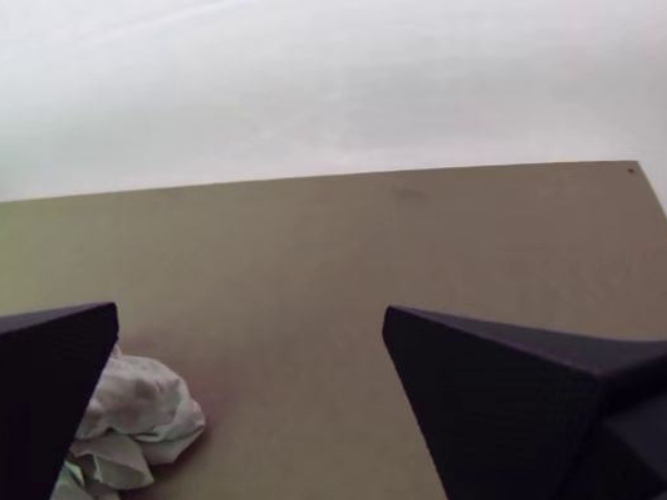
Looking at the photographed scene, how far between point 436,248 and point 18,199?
702 millimetres

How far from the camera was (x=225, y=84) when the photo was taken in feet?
1.511

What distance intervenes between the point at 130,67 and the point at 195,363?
35.0cm

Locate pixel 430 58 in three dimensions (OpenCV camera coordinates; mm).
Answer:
(111, -201, 426)

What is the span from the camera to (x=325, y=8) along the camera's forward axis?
0.388 meters

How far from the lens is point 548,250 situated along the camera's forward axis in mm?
398

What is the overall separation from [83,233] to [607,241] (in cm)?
64.2

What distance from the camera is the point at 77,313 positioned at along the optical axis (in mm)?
79

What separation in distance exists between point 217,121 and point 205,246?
15.8 cm

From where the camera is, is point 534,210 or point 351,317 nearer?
point 351,317

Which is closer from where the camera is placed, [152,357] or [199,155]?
[152,357]

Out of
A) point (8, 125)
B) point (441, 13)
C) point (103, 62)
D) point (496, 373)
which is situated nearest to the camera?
point (496, 373)

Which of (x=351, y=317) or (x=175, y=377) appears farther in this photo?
(x=351, y=317)

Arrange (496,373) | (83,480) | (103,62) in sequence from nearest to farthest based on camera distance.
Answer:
(496,373) < (83,480) < (103,62)

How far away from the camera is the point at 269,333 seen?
15.43 inches

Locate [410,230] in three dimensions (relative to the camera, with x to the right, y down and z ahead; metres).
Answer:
(0.080, -0.019, 0.444)

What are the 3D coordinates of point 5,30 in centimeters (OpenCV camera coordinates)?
(-41.2, -28.0, 38.2)

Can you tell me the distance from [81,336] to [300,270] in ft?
1.160

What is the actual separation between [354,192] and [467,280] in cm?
16.9

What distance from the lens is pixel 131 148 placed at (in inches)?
21.02

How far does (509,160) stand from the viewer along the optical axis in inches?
20.40

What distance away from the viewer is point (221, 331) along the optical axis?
399mm

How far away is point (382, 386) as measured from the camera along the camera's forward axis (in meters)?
0.346
